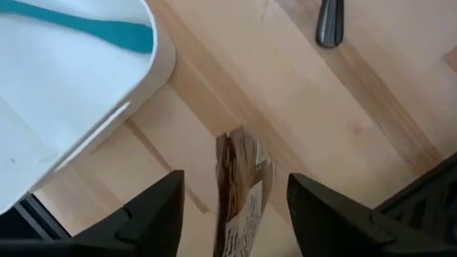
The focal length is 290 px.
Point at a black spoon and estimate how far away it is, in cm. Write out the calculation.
Location: (330, 19)
Opposite edges: (321, 9), (343, 9)
Size in the image = 343 - 321 = 22 px
True size ≈ 1.4 cm
Depth = focal length * true size / size in the image = 290 * 1.4 / 22 = 18.5 cm
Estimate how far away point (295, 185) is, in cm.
9.4
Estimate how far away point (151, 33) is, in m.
0.194
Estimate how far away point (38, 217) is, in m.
0.232
